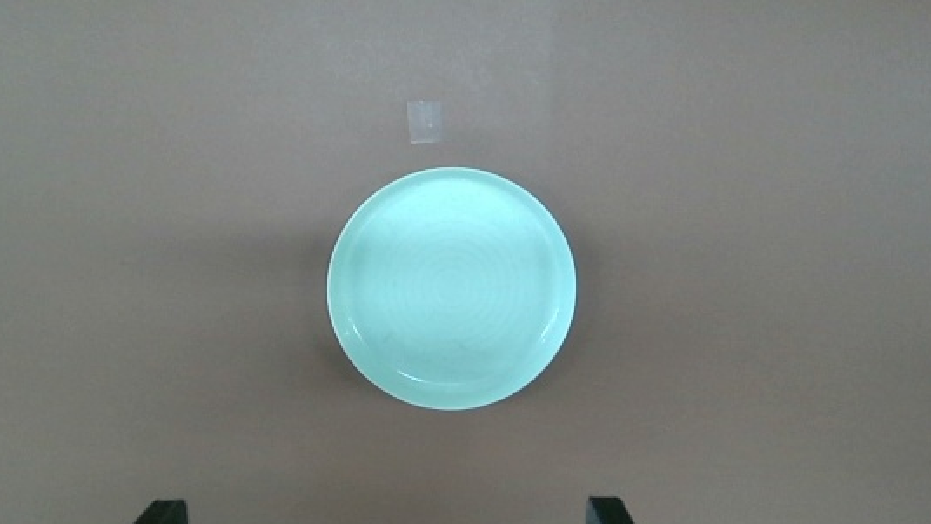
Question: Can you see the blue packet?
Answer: no

